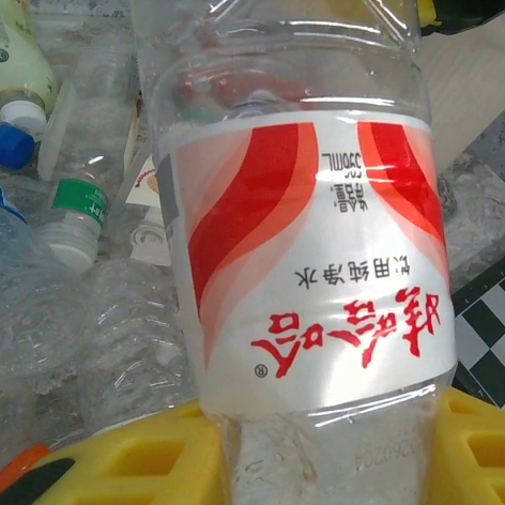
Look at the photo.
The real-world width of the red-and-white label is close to 5.0 centimetres.
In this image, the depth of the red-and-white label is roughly 6.6 centimetres.
